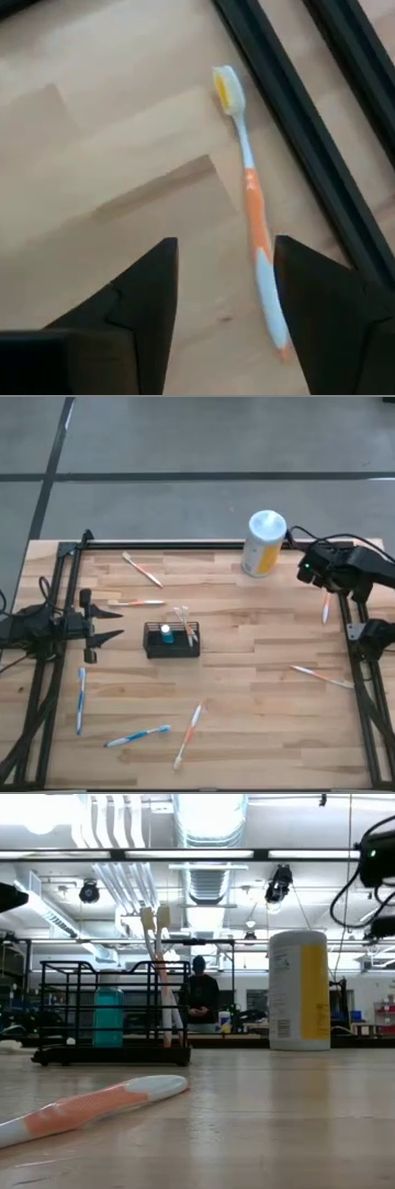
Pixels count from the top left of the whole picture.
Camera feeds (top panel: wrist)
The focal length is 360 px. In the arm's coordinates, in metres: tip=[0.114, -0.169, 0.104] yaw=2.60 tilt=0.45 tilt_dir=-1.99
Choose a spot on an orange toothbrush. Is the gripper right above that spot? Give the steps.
Orange toothbrush: at (250, 209)
Where the gripper would land: (226, 238)
Offset right in the image ≈ 0.016 m
Offset up in the image ≈ 0.019 m
Image right, in the arm's axes = (cos(yaw), sin(yaw)) = (cos(2.60), sin(2.60)) = (-0.857, 0.516)
Image up, in the arm's axes = (-sin(yaw), cos(yaw)) = (-0.516, -0.857)
Move = offset right × image right + offset up × image up = 0.016 × (-0.857, 0.516) + 0.019 × (-0.516, -0.857) = (-0.024, -0.008) m
Target = tip + move = (0.114, -0.169) + (-0.024, -0.008) = (0.090, -0.177) m
Distance to move = √((-0.024)² + (-0.008)²) = 0.025 m
Lined up (within 0.02 m)? 0.025 ≥ 0.02, so no
